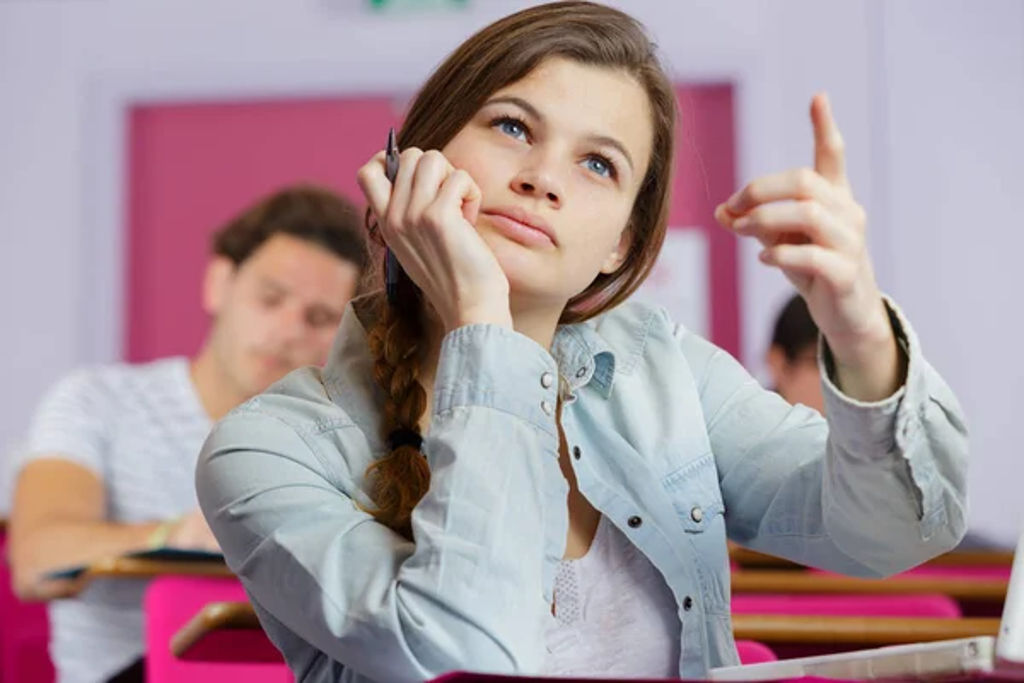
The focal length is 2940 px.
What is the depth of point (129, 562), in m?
2.20
